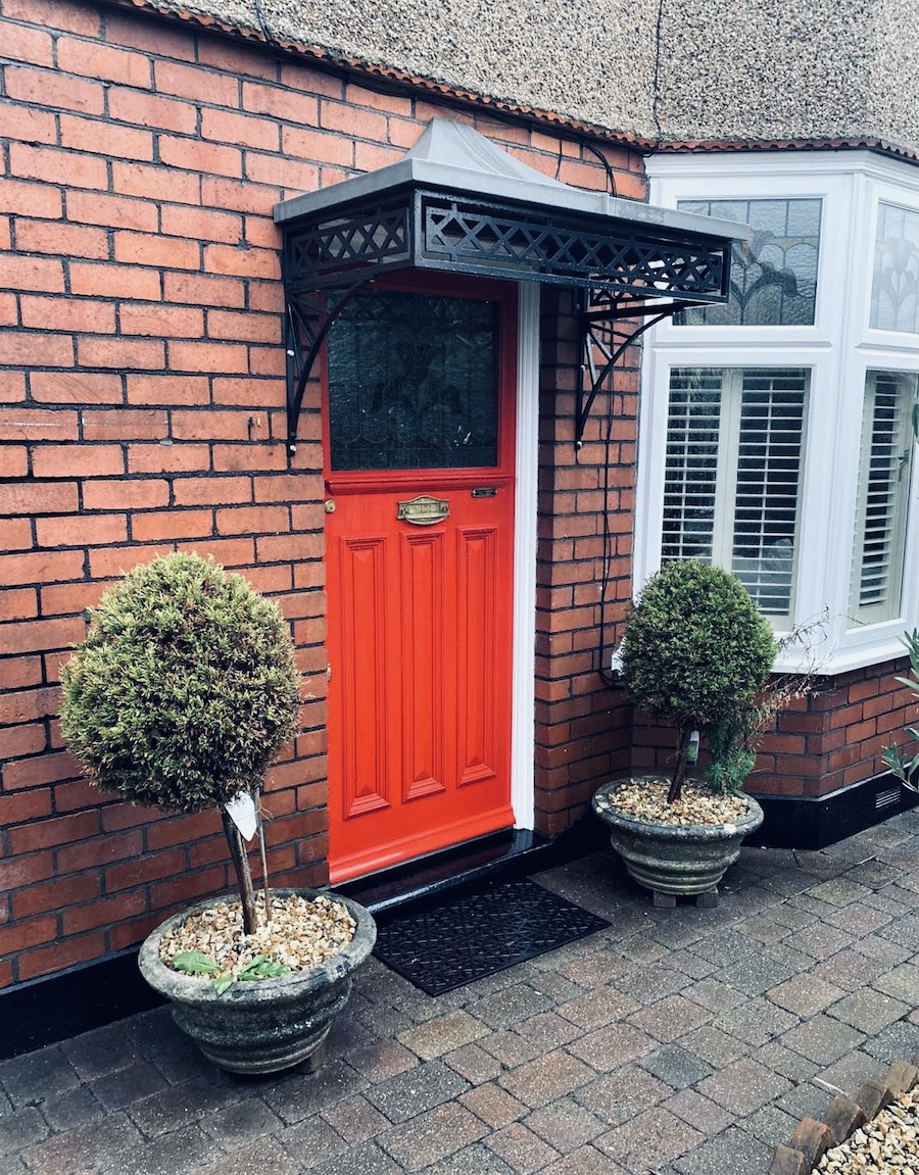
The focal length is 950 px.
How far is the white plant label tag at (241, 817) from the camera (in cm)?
278.5
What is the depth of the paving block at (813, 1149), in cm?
233.4
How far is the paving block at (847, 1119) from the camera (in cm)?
240.6
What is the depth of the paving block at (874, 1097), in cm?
252.0
